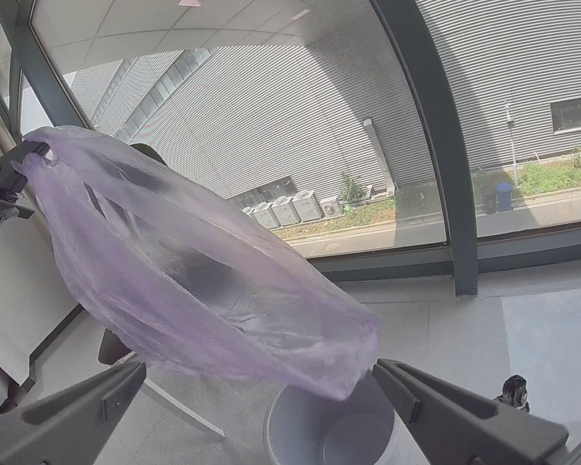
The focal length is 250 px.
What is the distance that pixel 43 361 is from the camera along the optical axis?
1.615m

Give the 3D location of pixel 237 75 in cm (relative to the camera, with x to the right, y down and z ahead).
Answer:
(-14.9, -47.7, 66.7)

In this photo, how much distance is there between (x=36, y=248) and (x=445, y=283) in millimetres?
3226

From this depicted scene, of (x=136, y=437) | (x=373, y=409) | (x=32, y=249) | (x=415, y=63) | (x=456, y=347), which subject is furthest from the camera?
(x=32, y=249)

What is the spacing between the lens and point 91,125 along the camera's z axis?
3.411 ft

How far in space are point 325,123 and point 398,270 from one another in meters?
0.513

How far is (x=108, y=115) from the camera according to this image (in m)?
0.954

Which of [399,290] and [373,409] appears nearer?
[373,409]

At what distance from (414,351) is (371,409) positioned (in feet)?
0.652

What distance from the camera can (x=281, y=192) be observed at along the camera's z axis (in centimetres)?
87.5

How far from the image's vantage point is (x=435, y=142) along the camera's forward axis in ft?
1.493

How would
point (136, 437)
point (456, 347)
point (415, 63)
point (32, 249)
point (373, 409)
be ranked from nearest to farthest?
point (415, 63)
point (373, 409)
point (456, 347)
point (136, 437)
point (32, 249)

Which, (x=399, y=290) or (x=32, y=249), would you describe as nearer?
(x=399, y=290)

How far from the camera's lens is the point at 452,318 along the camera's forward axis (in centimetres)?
59.8

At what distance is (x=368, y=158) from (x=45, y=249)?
2.983m

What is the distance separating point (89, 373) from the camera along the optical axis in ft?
3.711

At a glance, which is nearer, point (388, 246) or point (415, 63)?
point (415, 63)

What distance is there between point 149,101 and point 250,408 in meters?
1.162

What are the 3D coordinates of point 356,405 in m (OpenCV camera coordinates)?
(0.156, 0.376, 0.472)

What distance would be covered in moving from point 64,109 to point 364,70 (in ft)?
4.886

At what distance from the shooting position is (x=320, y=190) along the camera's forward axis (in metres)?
0.815

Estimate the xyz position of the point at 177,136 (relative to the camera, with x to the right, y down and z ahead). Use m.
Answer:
(-0.445, -0.390, 0.890)

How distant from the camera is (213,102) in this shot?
2.455 feet
